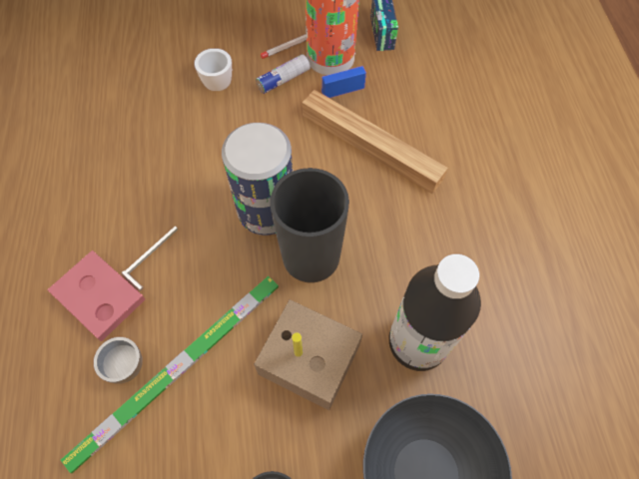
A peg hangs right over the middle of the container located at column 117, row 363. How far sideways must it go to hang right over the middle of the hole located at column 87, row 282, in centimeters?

9.4 cm

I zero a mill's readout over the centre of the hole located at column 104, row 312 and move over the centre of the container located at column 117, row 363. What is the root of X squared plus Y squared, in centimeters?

5.5 cm

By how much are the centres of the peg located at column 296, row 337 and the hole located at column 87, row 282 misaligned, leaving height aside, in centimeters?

23.8 cm

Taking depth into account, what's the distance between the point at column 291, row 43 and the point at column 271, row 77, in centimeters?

7.6 cm

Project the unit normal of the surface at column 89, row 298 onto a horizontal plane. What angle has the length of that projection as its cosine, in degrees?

90°

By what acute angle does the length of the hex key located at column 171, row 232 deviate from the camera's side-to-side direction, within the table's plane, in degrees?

49°

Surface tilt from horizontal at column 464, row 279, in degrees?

0°

